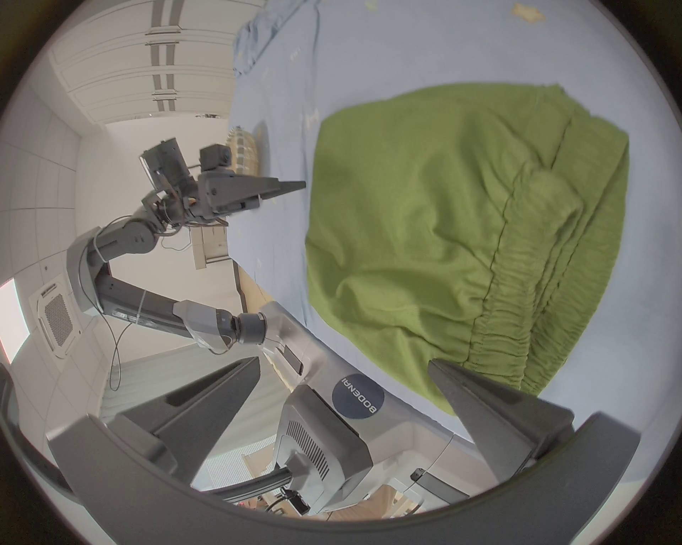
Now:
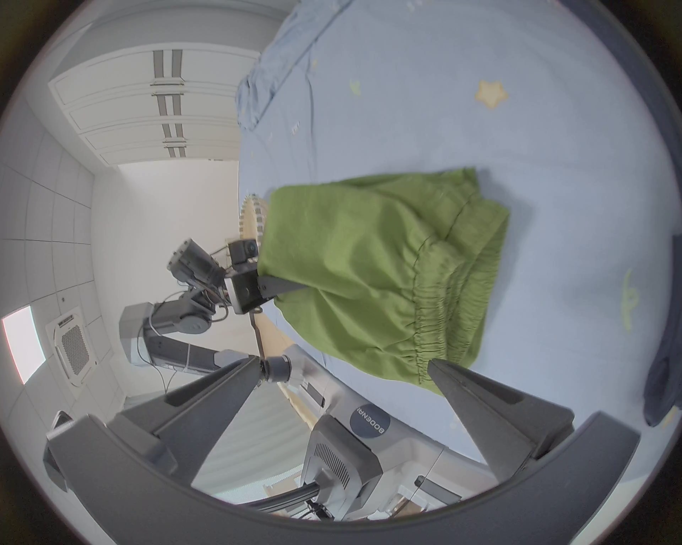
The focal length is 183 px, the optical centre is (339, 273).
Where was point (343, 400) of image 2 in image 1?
[325, 368]
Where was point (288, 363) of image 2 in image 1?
[263, 322]
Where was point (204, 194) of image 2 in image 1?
[192, 152]
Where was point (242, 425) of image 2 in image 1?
hidden
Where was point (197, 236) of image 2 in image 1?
hidden
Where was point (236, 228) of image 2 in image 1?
hidden
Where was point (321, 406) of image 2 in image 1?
[298, 373]
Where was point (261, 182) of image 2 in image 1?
[250, 121]
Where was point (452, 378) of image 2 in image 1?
on the gripper
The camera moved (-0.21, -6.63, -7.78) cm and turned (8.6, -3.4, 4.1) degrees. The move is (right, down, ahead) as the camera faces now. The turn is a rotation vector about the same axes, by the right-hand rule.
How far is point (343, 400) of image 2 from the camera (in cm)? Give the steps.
Match in image 1: (325, 368)
Lens distortion: too large to triangulate
Depth ≈ 35.4 cm
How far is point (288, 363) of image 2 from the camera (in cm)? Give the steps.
Match in image 1: (263, 322)
Lens distortion: too large to triangulate
Depth ≈ 51.5 cm
